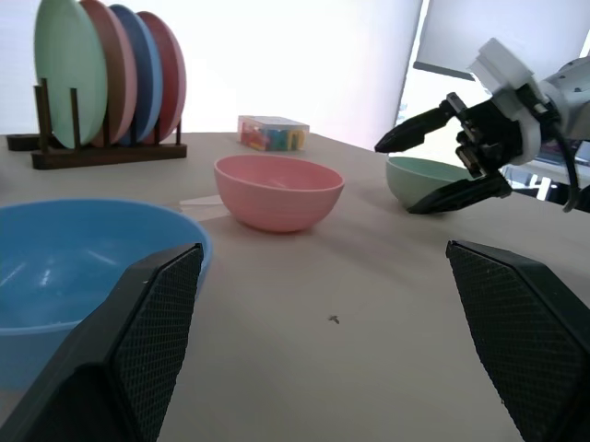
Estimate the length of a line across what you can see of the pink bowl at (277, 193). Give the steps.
Real size ≈ 11.6 cm
Edge pixels: (219, 193), (340, 193)
Size in pixels = 340 - 219 = 121 px
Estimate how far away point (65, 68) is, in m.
0.47
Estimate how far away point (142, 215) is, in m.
0.25
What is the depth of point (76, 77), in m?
0.46
